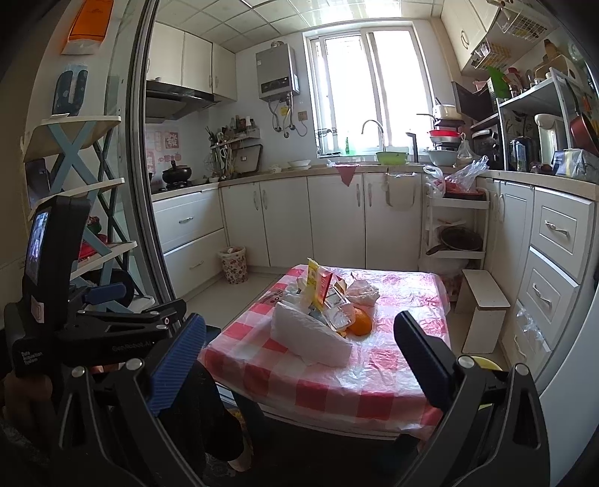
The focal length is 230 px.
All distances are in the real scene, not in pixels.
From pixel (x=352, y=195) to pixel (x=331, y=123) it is 0.93 m.
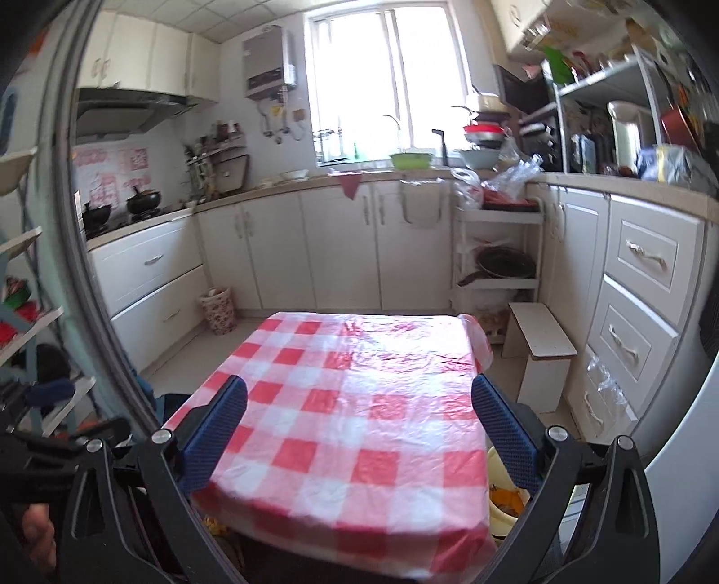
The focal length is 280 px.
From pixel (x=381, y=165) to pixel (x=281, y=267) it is 0.94 m.
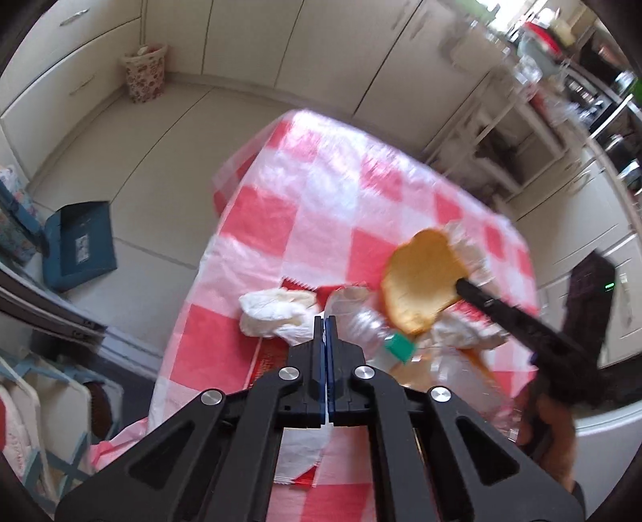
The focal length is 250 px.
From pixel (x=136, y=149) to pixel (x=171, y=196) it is 0.30 m.
